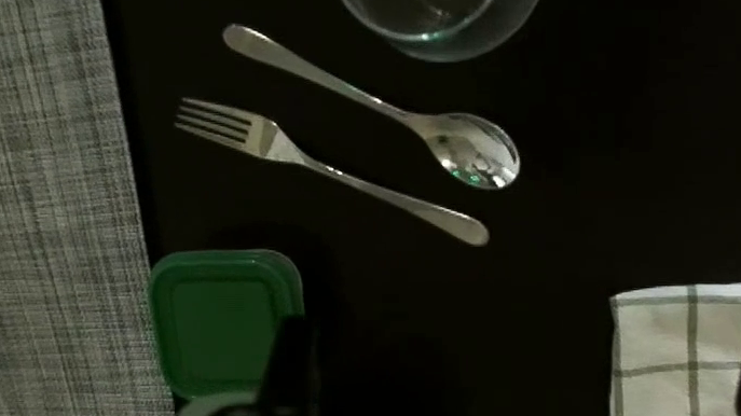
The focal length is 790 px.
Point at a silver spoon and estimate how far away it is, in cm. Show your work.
Pixel: (471, 144)
Opposite edges: (226, 27), (518, 172)
Apparent size = √((518 - 226)² + (172 - 27)²) = 326 px
True size ≈ 17.3 cm
Depth = focal length · true size / apparent size = 790 · 17.3 / 326 = 41.9 cm
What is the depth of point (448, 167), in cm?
41.6
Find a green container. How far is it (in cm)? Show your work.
Pixel: (227, 293)
Opposite edges: (220, 251), (239, 390)
Apparent size = √((239 - 220)² + (390 - 251)²) = 140 px
True size ≈ 8.0 cm
Depth = focal length · true size / apparent size = 790 · 8.0 / 140 = 45.1 cm
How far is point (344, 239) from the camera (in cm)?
44.5
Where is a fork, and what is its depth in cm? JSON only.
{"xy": [227, 126], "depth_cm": 43.8}
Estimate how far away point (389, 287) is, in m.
0.447
